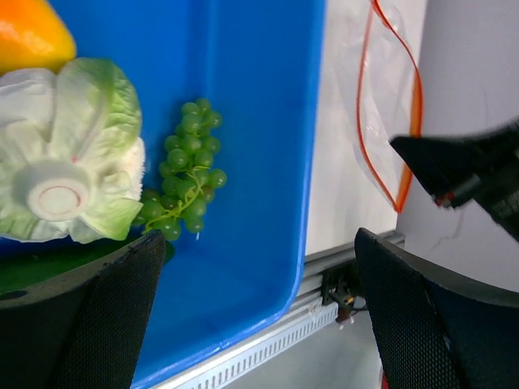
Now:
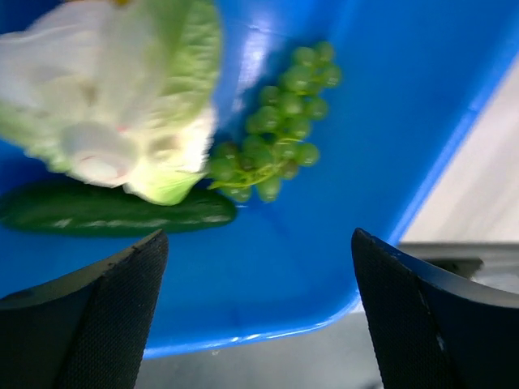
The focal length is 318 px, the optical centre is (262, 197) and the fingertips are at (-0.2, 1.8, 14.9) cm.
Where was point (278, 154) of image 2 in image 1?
[196, 178]
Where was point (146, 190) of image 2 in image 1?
[97, 224]
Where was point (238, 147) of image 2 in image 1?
[159, 192]
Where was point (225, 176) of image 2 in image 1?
[156, 213]
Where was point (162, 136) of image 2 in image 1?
[108, 164]
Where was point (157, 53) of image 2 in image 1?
[98, 94]
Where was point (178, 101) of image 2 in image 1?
[118, 131]
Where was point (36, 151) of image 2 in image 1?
out of view
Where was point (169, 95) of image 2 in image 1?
[111, 126]
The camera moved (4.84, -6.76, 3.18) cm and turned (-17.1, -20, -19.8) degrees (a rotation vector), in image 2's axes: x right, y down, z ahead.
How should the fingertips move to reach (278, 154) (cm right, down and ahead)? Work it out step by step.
Match in image 1: (196, 178)
Lens distortion: small
Without the rotation = (196, 178) rotated by (17.1, 20, 19.8) degrees = (335, 76)
Disparity in y = 76 - 154 = -78 px
Pixels from centre = 76 - 197 = -121 px
Depth = (focal length * move down - pixels from centre * move ahead) / disparity = (318 * (-6.76) - (-121) * 3.18) / (-78) = (-2149.68 - (-384.78)) / (-78) = -1764.9 / (-78) = 22.6 cm
Right of the camera = (x - centre x) * depth / focal length = (278 - 262) * 22.6 / 318 = 1.1 cm
Down from the camera = (y - centre y) * depth / focal length = (154 - 197) * 22.6 / 318 = -3.1 cm
Offset = (right, down, depth) - fingertips = (1.1, -3.1, 22.6) - (-0.2, 1.8, 14.9) = (1.3, -4.9, 7.7) cm
Between the fingers? no
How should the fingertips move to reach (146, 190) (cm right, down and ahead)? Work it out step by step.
Match in image 1: (97, 224)
Lens distortion: small
Without the rotation = (97, 224) rotated by (17.1, 20, 19.8) degrees = (232, 95)
Disparity in y = 95 - 190 = -95 px
Pixels from centre = 95 - 197 = -102 px
Depth = (focal length * move down - pixels from centre * move ahead) / disparity = (318 * (-6.76) - (-102) * 3.18) / (-95) = (-2149.68 - (-324.36)) / (-95) = -1825.32 / (-95) = 19.2 cm
Right of the camera = (x - centre x) * depth / focal length = (146 - 262) * 19.2 / 318 = -7.0 cm
Down from the camera = (y - centre y) * depth / focal length = (190 - 197) * 19.2 / 318 = -0.4 cm
Offset = (right, down, depth) - fingertips = (-7.0, -0.4, 19.2) - (-0.2, 1.8, 14.9) = (-6.8, -2.2, 4.3) cm
Between the fingers? no
